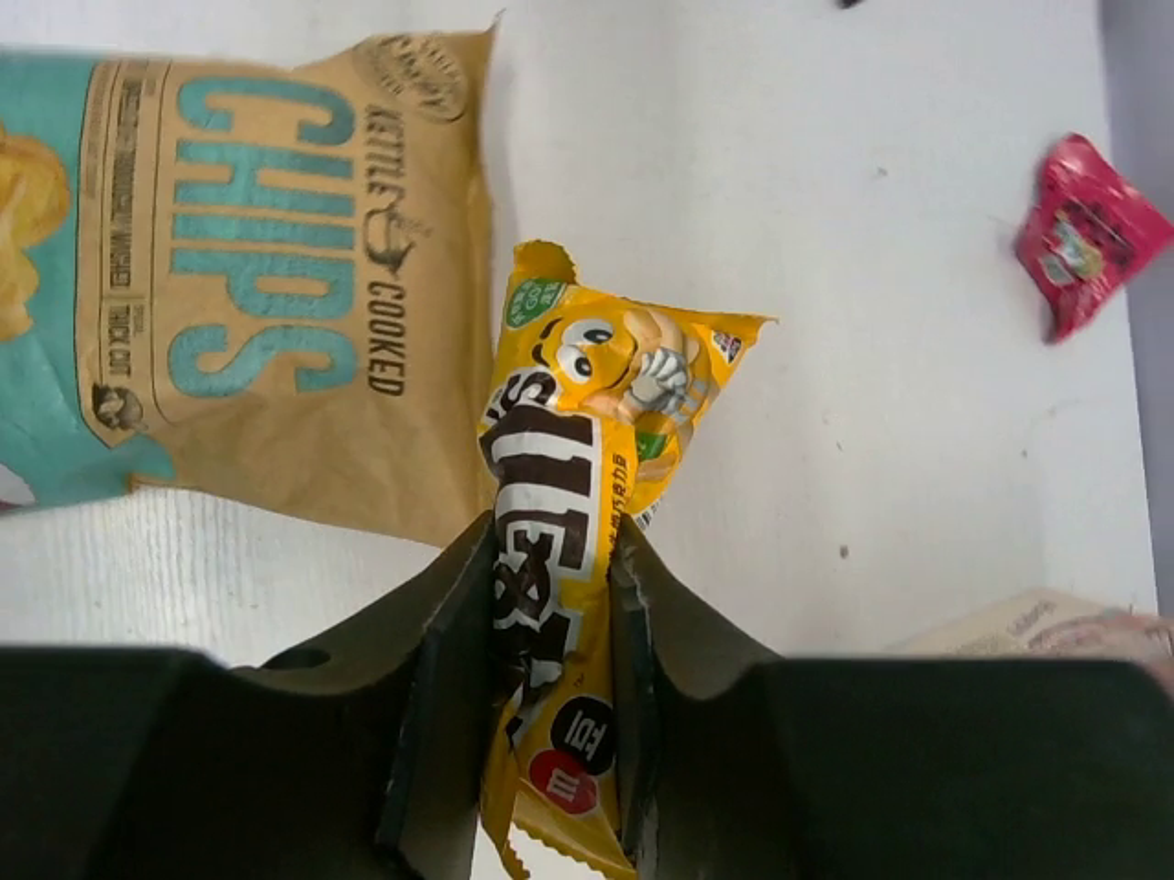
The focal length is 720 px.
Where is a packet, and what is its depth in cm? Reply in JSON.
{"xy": [246, 264], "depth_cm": 22.1}
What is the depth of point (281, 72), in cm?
23.8
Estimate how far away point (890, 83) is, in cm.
39.4
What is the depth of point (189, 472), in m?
0.265
